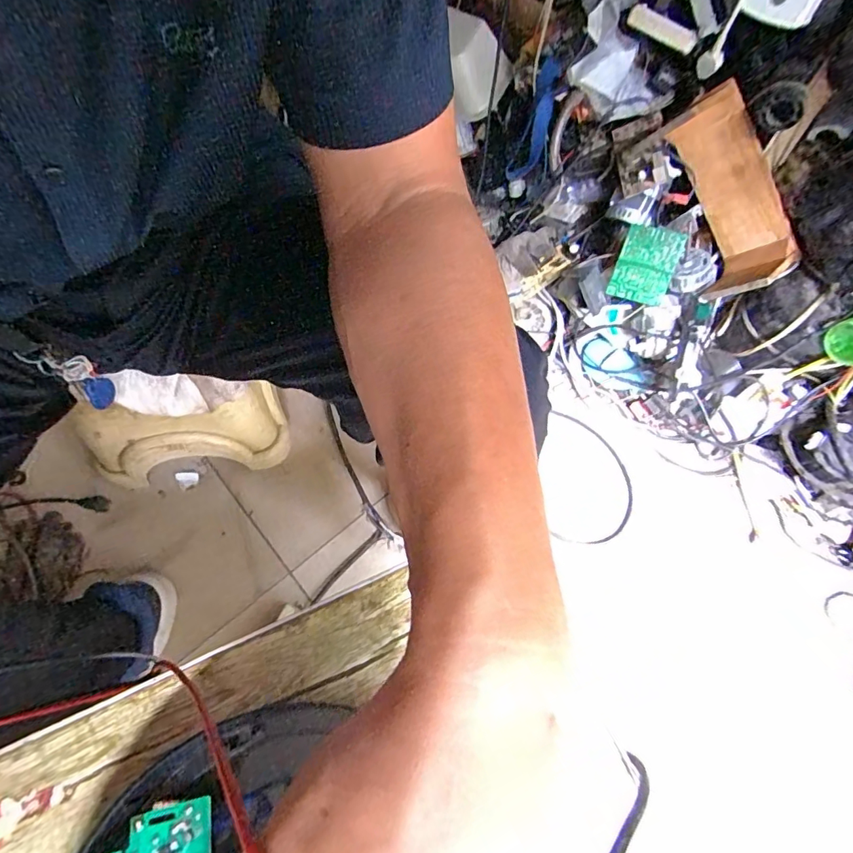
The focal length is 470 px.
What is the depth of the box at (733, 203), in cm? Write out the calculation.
Edge pixels: (696, 102), (757, 288)
Physical span ≈ 32.2 cm
Apparent span = √((757 - 696)² + (288 - 102)²) = 196 px
Depth = focal length · physical span / apparent span = 470 · 32.2 / 196 = 77.2 cm
